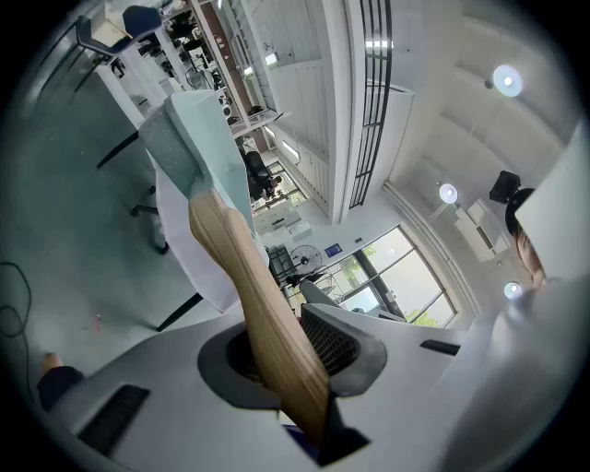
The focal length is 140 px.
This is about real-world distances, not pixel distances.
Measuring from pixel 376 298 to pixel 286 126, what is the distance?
6144 millimetres

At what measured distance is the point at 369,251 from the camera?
4.012 metres

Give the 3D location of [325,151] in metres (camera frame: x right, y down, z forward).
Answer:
(0.750, -1.968, 2.921)

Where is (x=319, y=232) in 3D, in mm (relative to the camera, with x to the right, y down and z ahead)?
(813, -95, 4353)

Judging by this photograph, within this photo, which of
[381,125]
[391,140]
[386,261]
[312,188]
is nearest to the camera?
[381,125]

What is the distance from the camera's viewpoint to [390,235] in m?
4.088

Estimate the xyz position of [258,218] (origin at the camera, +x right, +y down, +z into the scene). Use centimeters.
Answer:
(-113.4, -54.4, 439.9)

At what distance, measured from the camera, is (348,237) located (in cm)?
412.3

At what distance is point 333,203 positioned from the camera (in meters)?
3.442

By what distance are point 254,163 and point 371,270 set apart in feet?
13.329

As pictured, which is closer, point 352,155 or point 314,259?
point 352,155

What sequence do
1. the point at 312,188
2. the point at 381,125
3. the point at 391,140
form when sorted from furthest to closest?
the point at 312,188, the point at 391,140, the point at 381,125

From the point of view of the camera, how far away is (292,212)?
170.24 inches

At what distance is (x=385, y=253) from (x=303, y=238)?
265.2 cm

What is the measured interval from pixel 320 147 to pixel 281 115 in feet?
6.094

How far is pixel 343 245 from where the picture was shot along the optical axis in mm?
4041

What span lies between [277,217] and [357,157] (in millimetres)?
2805

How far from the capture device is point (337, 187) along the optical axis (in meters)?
2.975

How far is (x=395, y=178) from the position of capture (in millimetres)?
3786

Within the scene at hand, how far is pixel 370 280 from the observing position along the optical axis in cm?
364.9

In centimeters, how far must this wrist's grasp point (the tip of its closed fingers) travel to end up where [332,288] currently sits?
374.5

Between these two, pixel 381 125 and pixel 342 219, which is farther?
pixel 342 219

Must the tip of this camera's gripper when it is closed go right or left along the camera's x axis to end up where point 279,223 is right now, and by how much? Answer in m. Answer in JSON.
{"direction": "left", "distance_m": 0.433}

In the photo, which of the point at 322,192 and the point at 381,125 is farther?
the point at 322,192

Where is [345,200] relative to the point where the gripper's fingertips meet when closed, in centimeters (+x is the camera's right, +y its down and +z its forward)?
(131.1, -95.9, 327.9)

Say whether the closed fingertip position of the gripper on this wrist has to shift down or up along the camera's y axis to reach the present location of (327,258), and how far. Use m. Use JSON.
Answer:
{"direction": "down", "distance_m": 0.614}

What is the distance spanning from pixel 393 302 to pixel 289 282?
3.001 m
